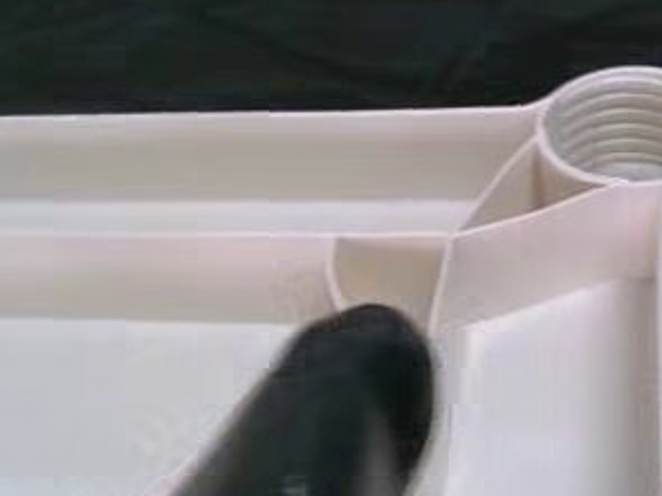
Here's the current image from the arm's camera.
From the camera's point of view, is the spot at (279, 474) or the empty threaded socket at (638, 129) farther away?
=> I'd go with the empty threaded socket at (638, 129).
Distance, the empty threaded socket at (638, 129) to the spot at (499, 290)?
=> About 0.068 m apart.
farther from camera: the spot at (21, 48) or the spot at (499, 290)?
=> The spot at (21, 48) lies farther out.
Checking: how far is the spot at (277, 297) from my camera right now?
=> 0.265 m from the camera.
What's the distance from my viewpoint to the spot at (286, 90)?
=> That's 0.378 m.
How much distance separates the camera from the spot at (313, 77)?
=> It's about 0.381 m away.
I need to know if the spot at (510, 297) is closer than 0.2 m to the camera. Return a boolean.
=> false
